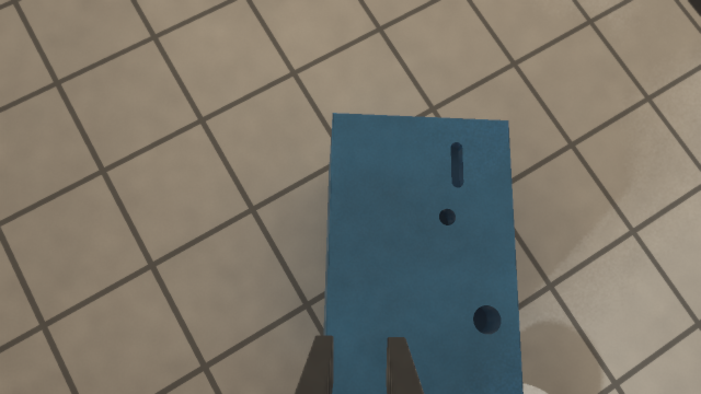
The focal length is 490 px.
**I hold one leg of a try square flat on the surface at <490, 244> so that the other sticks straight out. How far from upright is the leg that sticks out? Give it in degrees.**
0°

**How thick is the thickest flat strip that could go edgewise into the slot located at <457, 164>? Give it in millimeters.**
4 mm

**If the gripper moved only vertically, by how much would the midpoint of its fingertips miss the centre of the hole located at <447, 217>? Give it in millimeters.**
54 mm

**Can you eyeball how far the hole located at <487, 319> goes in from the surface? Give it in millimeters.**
14 mm

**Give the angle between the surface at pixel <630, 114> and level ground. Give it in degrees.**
0°

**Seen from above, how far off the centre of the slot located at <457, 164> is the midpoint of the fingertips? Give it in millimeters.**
72 mm

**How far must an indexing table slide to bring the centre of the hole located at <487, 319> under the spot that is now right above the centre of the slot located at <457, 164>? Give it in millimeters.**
53 mm

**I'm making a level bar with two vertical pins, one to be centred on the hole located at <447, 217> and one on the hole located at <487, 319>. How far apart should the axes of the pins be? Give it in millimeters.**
36 mm

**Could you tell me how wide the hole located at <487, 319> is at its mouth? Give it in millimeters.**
9 mm

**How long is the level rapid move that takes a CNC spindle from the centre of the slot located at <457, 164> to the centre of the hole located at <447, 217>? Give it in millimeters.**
19 mm

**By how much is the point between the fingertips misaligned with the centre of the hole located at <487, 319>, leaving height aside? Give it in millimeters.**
45 mm

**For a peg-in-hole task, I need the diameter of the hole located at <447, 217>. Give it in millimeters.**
6 mm

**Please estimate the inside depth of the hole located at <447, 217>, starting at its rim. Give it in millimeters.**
11 mm

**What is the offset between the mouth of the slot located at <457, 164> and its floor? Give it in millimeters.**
5 mm

